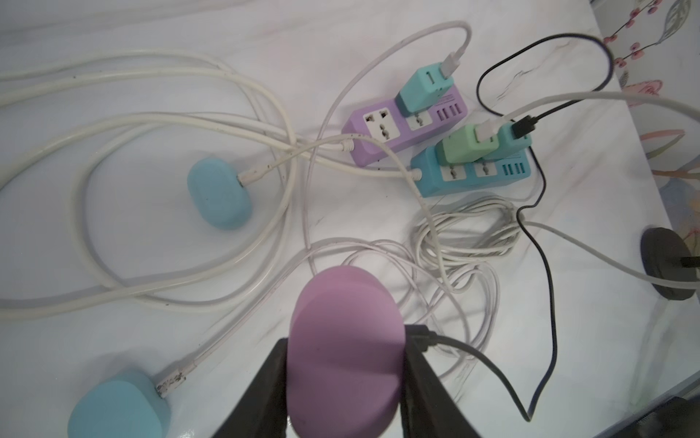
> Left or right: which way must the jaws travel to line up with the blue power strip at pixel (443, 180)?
Looks like right.
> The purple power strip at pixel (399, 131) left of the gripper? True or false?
False.
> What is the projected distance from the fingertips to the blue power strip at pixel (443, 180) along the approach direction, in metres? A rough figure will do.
0.20 metres from the fingertips.
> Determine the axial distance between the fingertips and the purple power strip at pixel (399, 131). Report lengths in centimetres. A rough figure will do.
The purple power strip at pixel (399, 131) is 21 centimetres ahead.
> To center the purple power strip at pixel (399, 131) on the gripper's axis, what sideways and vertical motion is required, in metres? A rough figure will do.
The in-plane displacement from the gripper axis to the purple power strip at pixel (399, 131) amounts to 0.06 metres to the right and 0.04 metres up.
